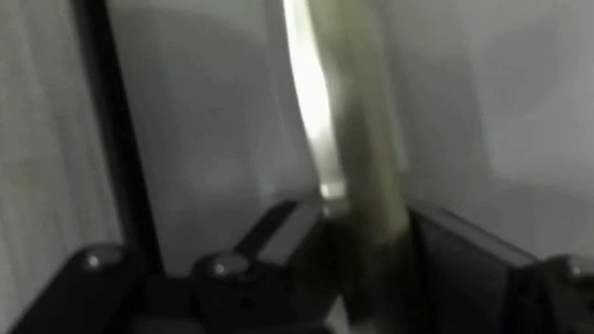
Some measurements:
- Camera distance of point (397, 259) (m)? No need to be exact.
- The depth is 0.15 metres.
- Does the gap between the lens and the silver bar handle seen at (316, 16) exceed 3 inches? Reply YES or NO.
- YES.
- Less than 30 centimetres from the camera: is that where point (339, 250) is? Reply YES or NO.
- YES.
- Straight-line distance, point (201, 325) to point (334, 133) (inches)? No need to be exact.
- Best guess: 2 inches.
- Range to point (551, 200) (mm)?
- The depth is 169 millimetres.
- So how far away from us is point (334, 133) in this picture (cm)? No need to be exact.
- I'd say 15 centimetres.
